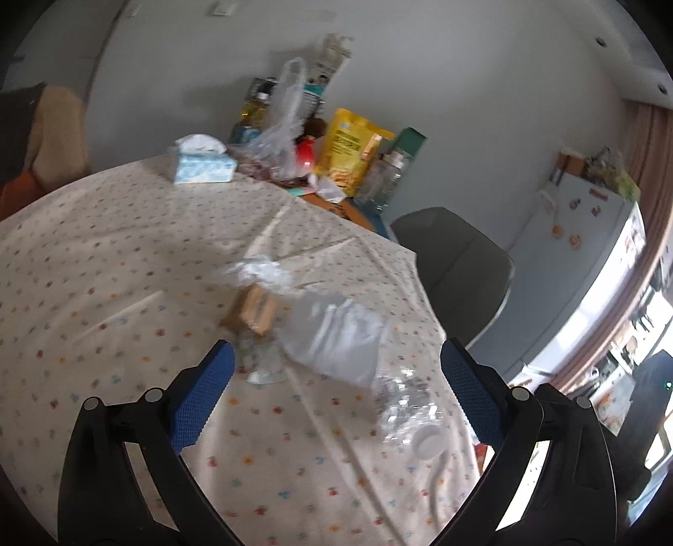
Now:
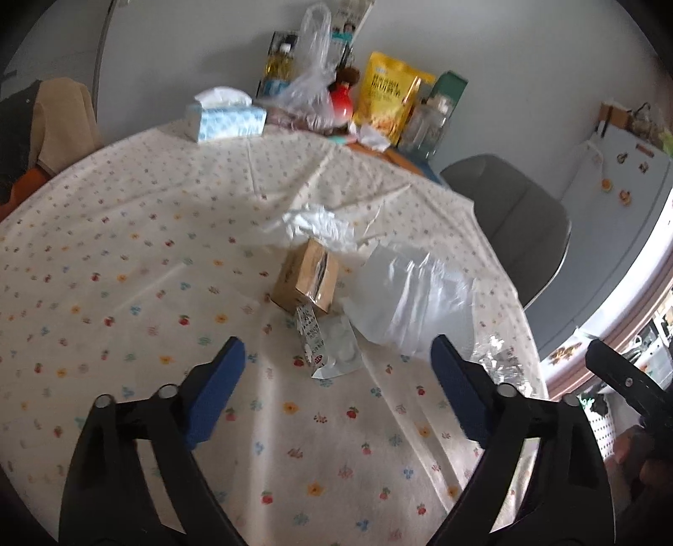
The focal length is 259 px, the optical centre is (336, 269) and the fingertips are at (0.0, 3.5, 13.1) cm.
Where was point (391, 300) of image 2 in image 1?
[311, 332]
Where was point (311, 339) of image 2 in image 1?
[249, 354]
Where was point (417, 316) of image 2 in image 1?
[332, 345]
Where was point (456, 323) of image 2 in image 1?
[364, 353]
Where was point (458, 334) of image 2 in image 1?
[364, 361]
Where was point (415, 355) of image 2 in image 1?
[330, 374]
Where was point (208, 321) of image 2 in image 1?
[178, 335]
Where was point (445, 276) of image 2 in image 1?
[362, 316]
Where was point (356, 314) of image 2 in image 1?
[285, 340]
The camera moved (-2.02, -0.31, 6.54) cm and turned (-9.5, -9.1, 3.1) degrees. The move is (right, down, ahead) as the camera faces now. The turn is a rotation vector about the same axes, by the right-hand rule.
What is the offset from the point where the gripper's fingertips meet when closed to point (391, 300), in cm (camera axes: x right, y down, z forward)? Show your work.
Match in image 1: (311, 332)
Lens distortion: small
With the camera's turn undone = (311, 332) rotated by (9.5, 9.1, -3.1) degrees = (355, 288)
Shift in x = 355 - 391 = -36 px
Pixels from centre = 355 - 336 = 19 px
Depth = (focal length · move right - pixels from centre · move ahead) / shift = (259 · (-2.02) - 19 · 6.54) / (-36) = (-523.18 - 124.26) / (-36) = -647.44 / (-36) = 18.0 cm
Right of the camera = (x - centre x) · depth / focal length = (391 - 336) · 18.0 / 259 = 3.8 cm
Down from the camera = (y - centre y) · depth / focal length = (300 - 269) · 18.0 / 259 = 2.2 cm
From the fingertips = (right, down, depth) - fingertips = (3.8, 2.2, 18.0) - (0.0, 3.5, 13.1) = (3.8, -1.3, 4.9) cm
Would the fingertips close on that exact spot? no
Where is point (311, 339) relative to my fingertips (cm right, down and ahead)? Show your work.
Match in image 1: (249, 354)
Lens distortion: too large to triangulate
Depth by eye ≈ 14.5 cm
Right of the camera = (x - centre x) · depth / focal length = (311 - 336) · 14.5 / 259 = -1.4 cm
Down from the camera = (y - centre y) · depth / focal length = (339 - 269) · 14.5 / 259 = 3.9 cm
From the fingertips = (right, down, depth) - fingertips = (-1.4, 3.9, 14.5) - (0.0, 3.5, 13.1) = (-1.4, 0.4, 1.4) cm
Would the fingertips close on that exact spot? maybe
